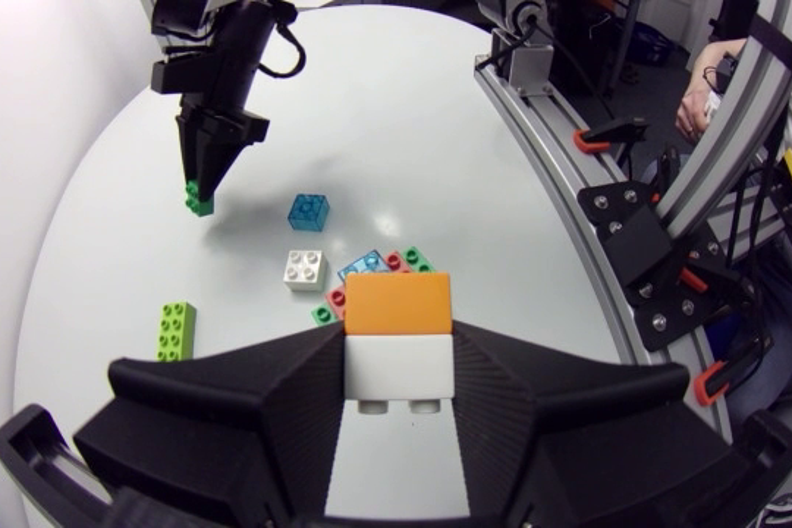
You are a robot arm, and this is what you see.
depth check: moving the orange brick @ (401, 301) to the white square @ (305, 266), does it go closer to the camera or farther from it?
Farther.
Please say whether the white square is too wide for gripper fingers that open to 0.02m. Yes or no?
Yes.
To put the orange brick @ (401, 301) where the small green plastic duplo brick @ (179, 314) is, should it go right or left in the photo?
Left.
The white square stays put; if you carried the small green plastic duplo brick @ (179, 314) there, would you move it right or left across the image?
Right.
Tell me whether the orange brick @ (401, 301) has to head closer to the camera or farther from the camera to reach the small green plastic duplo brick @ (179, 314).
Farther.
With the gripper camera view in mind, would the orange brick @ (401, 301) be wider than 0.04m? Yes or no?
No.
